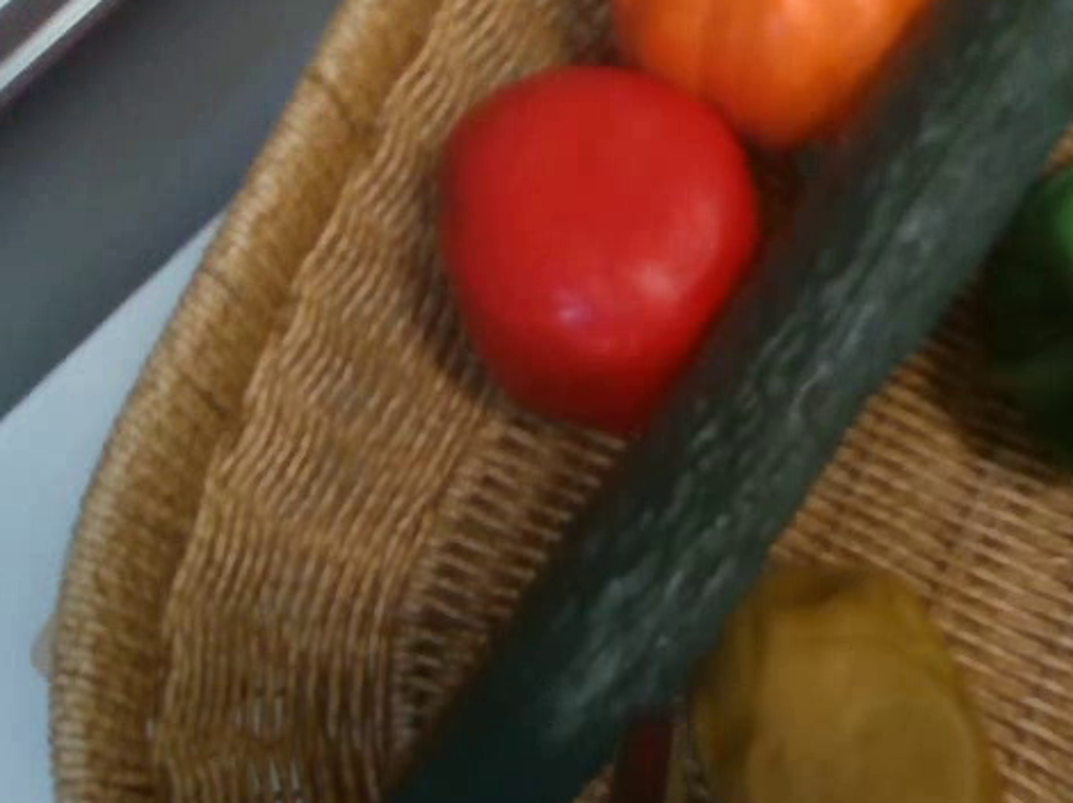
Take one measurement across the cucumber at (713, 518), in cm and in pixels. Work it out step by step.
Actual size ≈ 3.3 cm
Opposite edges: (626, 456), (763, 554)
Apparent size = √((763 − 626)² + (554 − 456)²) = 168 px
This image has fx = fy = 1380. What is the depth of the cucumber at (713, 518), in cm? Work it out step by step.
Depth = focal length × actual size / apparent size = 1380 × 3.3 / 168 = 27.1 cm
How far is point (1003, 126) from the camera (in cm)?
27.5
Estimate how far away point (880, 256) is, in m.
0.270
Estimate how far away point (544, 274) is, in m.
0.283
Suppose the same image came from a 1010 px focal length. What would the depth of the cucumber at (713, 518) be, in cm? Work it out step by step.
Depth = focal length × actual size / apparent size = 1010 × 3.3 / 168 = 19.8 cm
